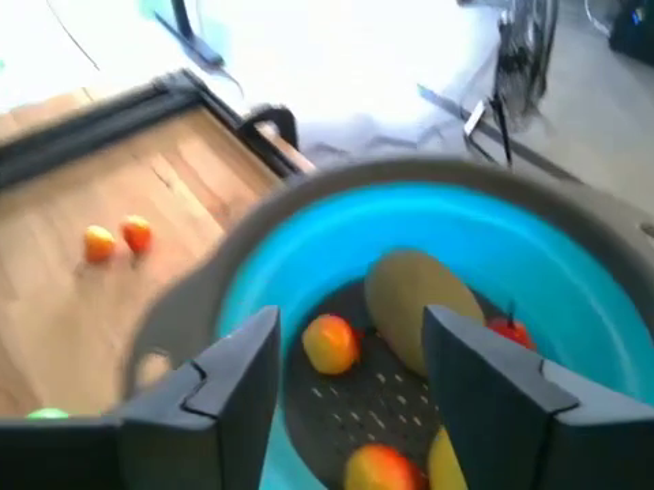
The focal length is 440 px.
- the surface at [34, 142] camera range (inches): 22.5
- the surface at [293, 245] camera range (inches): 9.0
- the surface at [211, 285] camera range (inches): 7.3
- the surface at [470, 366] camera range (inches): 3.2
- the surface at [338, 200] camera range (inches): 9.2
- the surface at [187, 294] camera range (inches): 7.1
